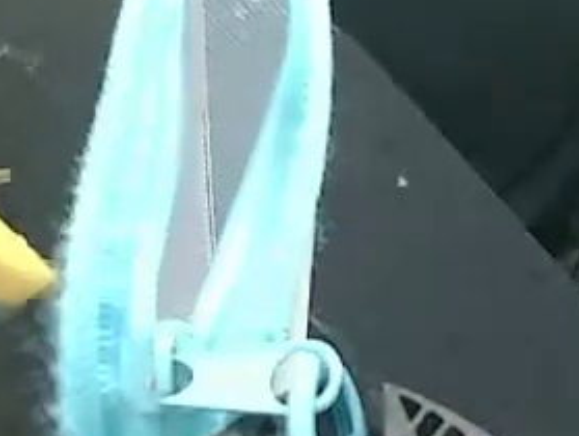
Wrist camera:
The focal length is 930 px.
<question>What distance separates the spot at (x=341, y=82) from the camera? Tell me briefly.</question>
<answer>Roughly 18.2 inches.</answer>
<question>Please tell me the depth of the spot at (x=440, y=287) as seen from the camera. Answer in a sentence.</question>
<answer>I'd say 15.8 inches.</answer>
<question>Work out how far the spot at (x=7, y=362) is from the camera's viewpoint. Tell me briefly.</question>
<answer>Looks like 12.2 inches.</answer>
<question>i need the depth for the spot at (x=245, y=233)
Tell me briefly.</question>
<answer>Depth: 5.8 inches.</answer>
